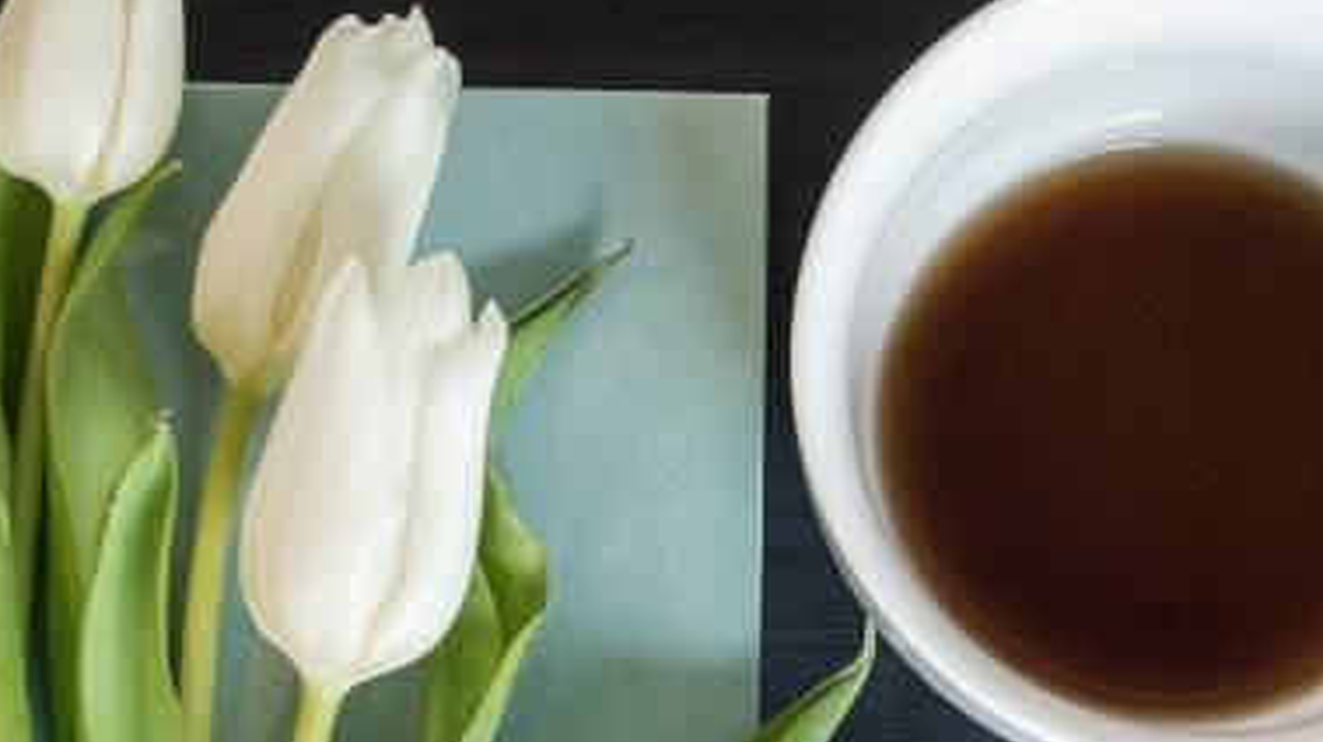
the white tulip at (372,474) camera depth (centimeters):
44
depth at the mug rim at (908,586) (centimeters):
45
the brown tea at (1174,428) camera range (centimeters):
50
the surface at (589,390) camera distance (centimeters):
50
